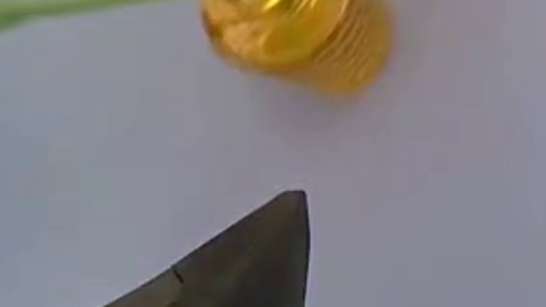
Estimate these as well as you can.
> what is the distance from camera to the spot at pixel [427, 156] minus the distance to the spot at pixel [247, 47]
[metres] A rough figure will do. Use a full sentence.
The additional distance from the camera to the spot at pixel [427, 156], beyond the spot at pixel [247, 47], is 0.04 metres.
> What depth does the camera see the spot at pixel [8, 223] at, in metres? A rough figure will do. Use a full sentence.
The camera sees the spot at pixel [8, 223] at a depth of 0.41 metres.
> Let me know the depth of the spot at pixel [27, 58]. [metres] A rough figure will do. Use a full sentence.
The image puts the spot at pixel [27, 58] at a depth of 0.43 metres.
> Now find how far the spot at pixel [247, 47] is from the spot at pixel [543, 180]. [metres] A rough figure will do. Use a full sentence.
The estimated distance from the spot at pixel [247, 47] to the spot at pixel [543, 180] is 0.15 metres.
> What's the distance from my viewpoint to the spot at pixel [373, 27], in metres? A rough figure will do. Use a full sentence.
The spot at pixel [373, 27] sits 0.27 metres from the camera.
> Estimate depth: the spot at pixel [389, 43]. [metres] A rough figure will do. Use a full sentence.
The camera is separated from the spot at pixel [389, 43] by 0.30 metres.
